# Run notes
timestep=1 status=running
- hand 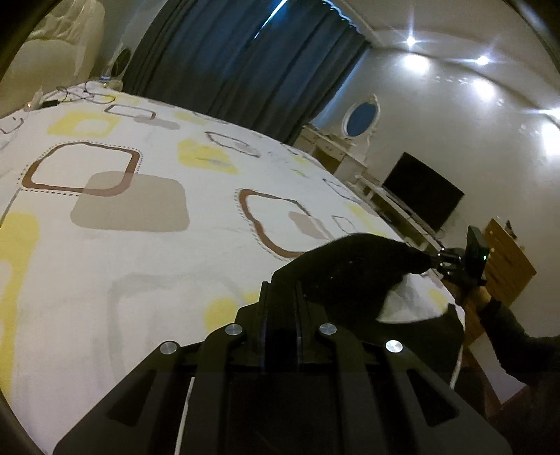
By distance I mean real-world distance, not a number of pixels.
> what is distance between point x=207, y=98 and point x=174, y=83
1.6 feet
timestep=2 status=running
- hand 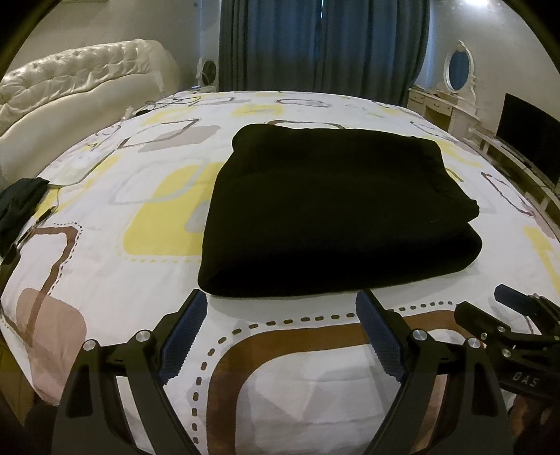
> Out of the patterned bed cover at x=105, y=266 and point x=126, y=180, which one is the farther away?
Point x=126, y=180
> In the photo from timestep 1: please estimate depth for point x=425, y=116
6.3 feet
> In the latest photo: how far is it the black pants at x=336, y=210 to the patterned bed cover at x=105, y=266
0.8 feet
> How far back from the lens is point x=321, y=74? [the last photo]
7.4 feet
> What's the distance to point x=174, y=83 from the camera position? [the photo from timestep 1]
6.3 feet
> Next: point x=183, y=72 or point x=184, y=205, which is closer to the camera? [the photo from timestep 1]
Point x=184, y=205
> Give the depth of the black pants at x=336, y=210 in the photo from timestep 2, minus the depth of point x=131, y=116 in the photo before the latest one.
-1.4 feet
